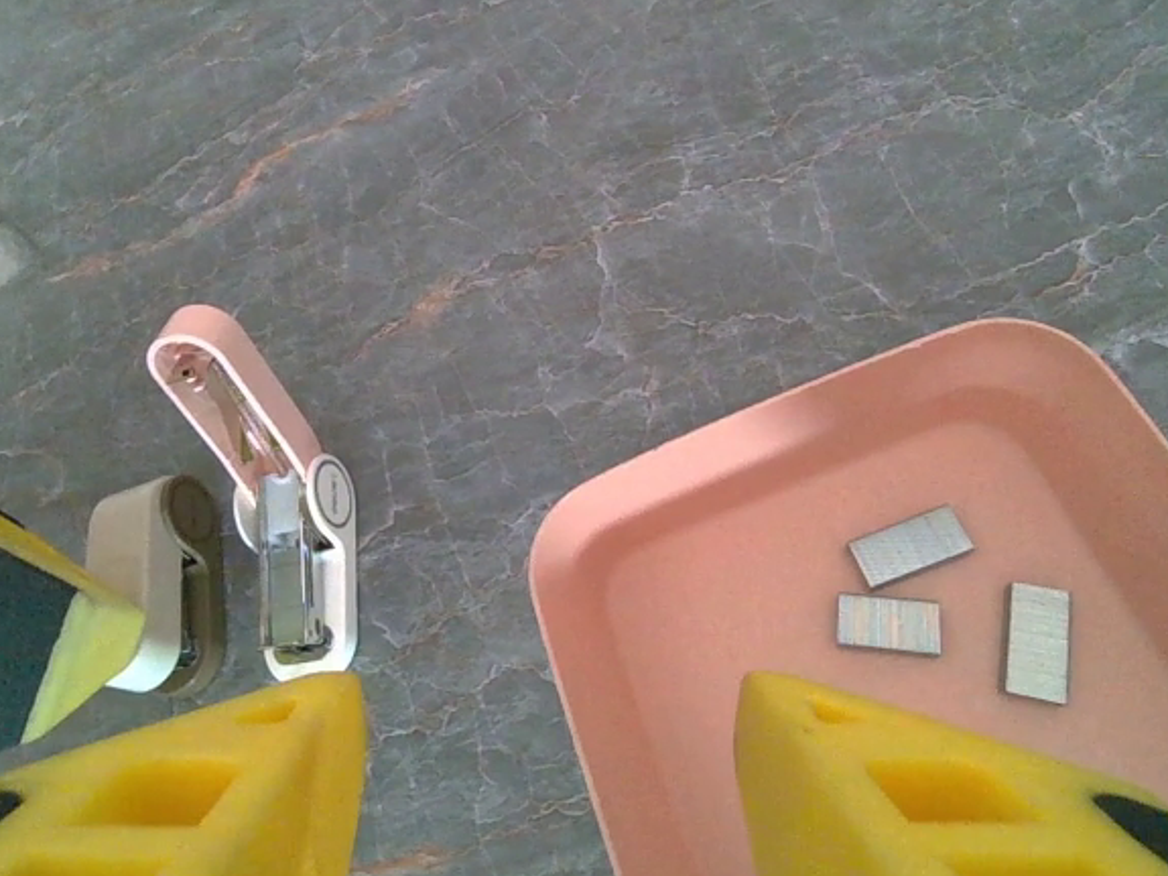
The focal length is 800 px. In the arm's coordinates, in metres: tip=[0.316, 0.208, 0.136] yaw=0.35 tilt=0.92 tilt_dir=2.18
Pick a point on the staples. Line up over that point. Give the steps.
Staples: at (906, 547)
Going straight down, the gripper lands at: (702, 741)
Error right in the picture ≈ 0.054 m
Error up in the picture ≈ 0.043 m
Picture right, in the arm's axes = (cos(yaw), sin(yaw)) = (cos(0.35), sin(0.35)) = (0.939, 0.343)
Picture up, in the arm's axes = (-sin(yaw), cos(yaw)) = (-0.343, 0.939)
Move = error right * picture right + error up * picture up = 0.054 * (0.939, 0.343) + 0.043 * (-0.343, 0.939) = (0.036, 0.059) m
New position = tip + move = (0.316, 0.208) + (0.036, 0.059) = (0.352, 0.267) m
Length of the move = sqrt(0.036^2 + 0.059^2) = 0.069 m
Lined up before the move (within 0.02 m)? 0.069 >= 0.02, so no
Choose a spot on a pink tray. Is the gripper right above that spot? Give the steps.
Pink tray: at (703, 604)
Going straight down, the gripper lands at: (702, 741)
Error right in the picture ≈ 0.003 m
Error up in the picture ≈ 0.034 m
Picture right, in the arm's axes = (cos(yaw), sin(yaw)) = (cos(0.35), sin(0.35)) = (0.939, 0.343)
Picture up, in the arm's axes = (-sin(yaw), cos(yaw)) = (-0.343, 0.939)
Move = error right * picture right + error up * picture up = 0.003 * (0.939, 0.343) + 0.034 * (-0.343, 0.939) = (-0.009, 0.033) m
New position = tip + move = (0.316, 0.208) + (-0.009, 0.033) = (0.307, 0.241) m
Length of the move = sqrt((-0.009)^2 + 0.033^2) = 0.034 m
Lined up (within 0.02 m)? 0.034 >= 0.02, so no
